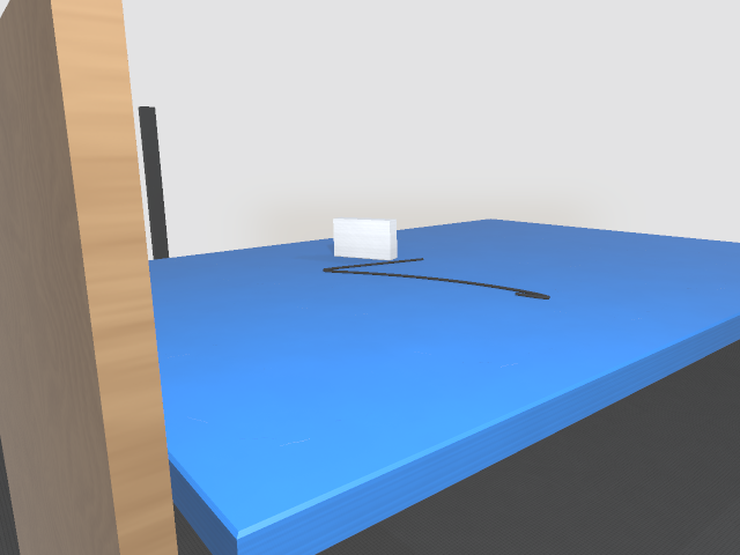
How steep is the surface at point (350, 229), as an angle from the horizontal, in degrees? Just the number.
90
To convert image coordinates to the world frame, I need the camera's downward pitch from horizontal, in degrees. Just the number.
12
